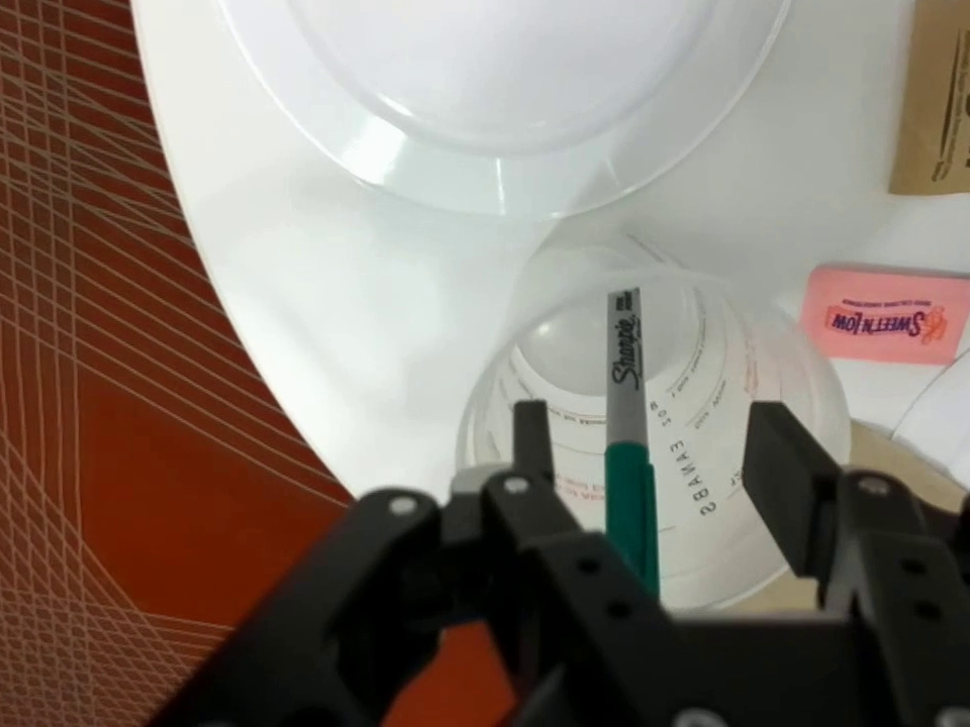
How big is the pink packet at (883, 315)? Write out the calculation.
Physical span ~ 6.2 cm
Opposite edges: (803, 310), (965, 322)
Span in pixels = sqrt((965 - 803)**2 + (322 - 310)**2) = 162 px
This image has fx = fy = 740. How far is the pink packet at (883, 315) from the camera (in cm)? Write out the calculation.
Depth = focal length * physical span / span in pixels = 740 * 6.2 / 162 = 28.3 cm
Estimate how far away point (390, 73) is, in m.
0.243
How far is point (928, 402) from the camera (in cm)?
29.1
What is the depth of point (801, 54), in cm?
24.4
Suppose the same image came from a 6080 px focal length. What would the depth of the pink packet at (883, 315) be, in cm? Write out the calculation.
Depth = focal length * physical span / span in pixels = 6080 * 6.2 / 162 = 232.7 cm
